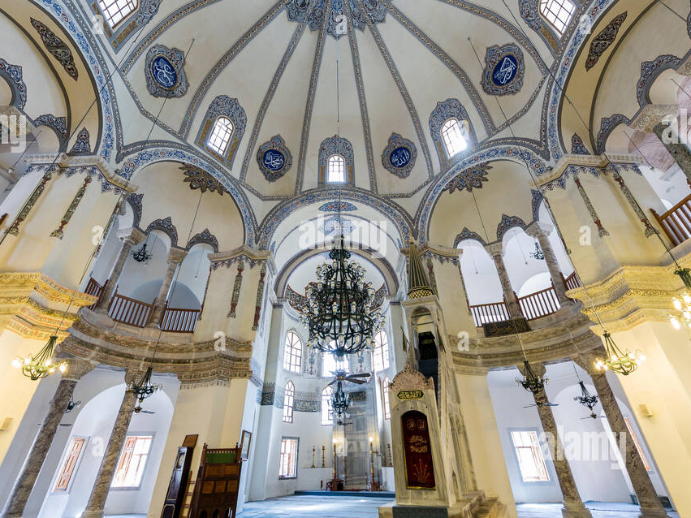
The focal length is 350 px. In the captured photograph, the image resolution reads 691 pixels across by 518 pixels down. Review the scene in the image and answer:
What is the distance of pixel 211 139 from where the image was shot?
35.7 ft

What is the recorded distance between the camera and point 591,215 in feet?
23.7

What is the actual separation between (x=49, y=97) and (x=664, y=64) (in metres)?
12.5

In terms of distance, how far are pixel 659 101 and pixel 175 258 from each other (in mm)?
12882

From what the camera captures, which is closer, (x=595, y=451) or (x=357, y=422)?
(x=595, y=451)

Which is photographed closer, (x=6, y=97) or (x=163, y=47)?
(x=6, y=97)

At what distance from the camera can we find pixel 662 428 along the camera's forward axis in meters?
5.34

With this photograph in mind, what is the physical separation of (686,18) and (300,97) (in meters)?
9.61

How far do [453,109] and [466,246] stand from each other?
596 cm

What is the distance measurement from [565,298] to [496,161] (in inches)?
167

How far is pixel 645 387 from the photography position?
18.5ft

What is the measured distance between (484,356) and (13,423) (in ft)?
32.9

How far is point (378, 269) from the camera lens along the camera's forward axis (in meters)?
13.9

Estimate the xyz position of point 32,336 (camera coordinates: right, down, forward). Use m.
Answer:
(-5.31, 1.34, 5.72)

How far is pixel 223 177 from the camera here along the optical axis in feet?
35.8

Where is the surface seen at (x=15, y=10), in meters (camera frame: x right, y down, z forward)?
(-6.10, -4.53, 6.53)

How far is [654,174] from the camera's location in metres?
10.3

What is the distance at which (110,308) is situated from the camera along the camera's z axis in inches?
367

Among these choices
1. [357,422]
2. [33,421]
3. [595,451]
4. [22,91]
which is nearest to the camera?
[22,91]

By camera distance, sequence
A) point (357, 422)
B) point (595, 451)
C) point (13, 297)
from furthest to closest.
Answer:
point (357, 422) > point (595, 451) > point (13, 297)

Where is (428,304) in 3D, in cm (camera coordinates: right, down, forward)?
(172, 101, 727)

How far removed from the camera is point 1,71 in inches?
265

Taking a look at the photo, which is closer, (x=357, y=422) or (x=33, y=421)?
(x=33, y=421)
